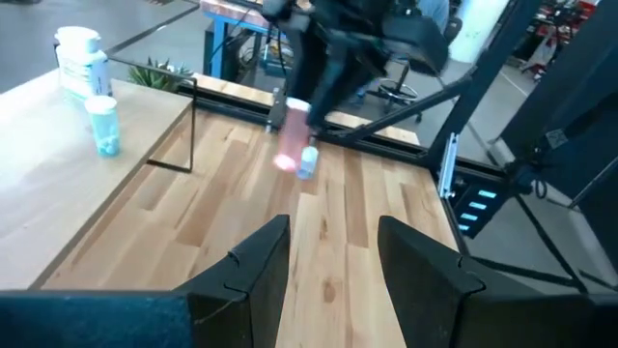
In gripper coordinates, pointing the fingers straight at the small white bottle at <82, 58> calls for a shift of 29 centimeters to the left and 6 centimeters up.
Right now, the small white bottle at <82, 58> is 42 centimeters from the gripper tips.
